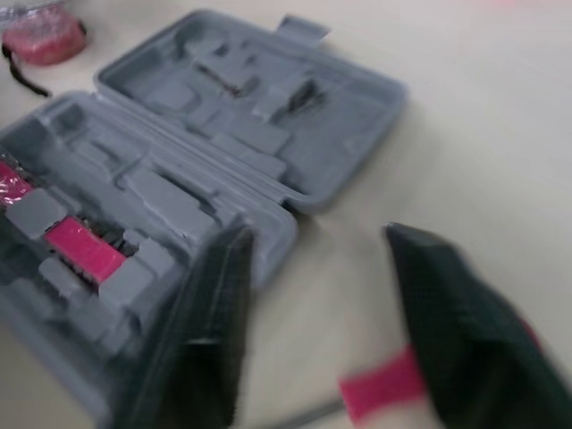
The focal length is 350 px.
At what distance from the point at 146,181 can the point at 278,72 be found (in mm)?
137

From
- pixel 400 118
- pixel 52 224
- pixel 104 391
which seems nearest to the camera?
pixel 104 391

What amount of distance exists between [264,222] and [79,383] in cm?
11.0

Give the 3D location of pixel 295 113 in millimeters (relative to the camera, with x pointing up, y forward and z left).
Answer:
(69, 242, -6)

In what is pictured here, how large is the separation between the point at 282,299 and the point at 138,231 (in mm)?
85

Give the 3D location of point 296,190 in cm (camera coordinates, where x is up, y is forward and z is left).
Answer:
(1.4, 20.7, -0.6)

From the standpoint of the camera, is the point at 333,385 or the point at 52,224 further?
the point at 52,224

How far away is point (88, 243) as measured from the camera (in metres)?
0.181

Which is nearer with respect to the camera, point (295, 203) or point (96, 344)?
point (96, 344)

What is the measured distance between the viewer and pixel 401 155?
0.728ft

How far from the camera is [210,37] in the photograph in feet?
0.974

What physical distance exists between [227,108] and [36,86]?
162mm

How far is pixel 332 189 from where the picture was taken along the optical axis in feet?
0.646

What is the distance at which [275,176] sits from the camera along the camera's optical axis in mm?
211

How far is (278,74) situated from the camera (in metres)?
0.269

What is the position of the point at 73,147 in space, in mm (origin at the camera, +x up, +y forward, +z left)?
(42, 221, 135)

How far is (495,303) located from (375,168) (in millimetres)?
159

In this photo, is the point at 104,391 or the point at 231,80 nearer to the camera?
the point at 104,391

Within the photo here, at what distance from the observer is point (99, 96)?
249mm

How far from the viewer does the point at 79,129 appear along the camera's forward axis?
0.229m

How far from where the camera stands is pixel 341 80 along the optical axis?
0.846ft

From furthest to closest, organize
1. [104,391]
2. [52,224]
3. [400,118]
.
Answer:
[400,118], [52,224], [104,391]
